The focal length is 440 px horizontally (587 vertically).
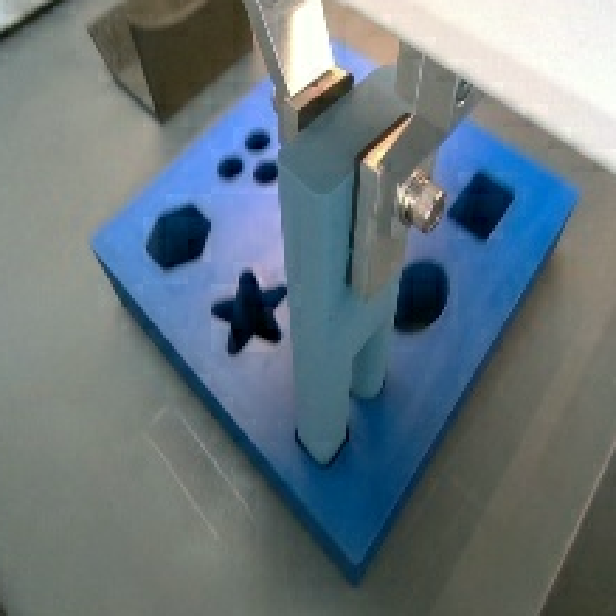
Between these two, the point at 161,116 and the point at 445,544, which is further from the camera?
the point at 161,116

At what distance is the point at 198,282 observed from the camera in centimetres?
26.9

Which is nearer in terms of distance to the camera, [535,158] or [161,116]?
[535,158]

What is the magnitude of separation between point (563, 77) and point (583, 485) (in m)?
0.24

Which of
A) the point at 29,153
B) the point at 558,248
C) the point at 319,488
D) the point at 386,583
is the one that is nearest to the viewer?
the point at 319,488

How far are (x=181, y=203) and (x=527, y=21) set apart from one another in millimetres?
261

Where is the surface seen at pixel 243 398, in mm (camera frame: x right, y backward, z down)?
(-34, -234, 36)

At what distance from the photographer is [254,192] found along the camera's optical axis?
30.0 cm

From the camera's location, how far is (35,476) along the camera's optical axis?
0.28 meters

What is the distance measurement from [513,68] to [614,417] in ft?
0.87

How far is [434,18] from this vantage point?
7.5 cm

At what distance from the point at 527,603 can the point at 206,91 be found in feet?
1.34

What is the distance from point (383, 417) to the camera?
0.22 metres

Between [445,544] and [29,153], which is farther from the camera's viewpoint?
[29,153]

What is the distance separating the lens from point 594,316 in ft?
0.98

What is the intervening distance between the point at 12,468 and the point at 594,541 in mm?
344

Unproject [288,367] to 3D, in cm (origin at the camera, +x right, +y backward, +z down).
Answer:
(-1.1, -24.0, 2.4)

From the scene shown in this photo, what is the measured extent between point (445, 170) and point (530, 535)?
178 mm

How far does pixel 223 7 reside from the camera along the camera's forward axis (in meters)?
0.41

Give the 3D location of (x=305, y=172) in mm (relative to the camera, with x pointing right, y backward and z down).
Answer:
(-1, -118, -27)

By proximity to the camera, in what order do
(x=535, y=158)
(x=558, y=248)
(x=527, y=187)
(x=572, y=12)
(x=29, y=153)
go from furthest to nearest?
(x=29, y=153) > (x=535, y=158) > (x=558, y=248) > (x=527, y=187) > (x=572, y=12)

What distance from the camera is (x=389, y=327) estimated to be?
20.3cm

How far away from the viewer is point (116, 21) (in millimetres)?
440
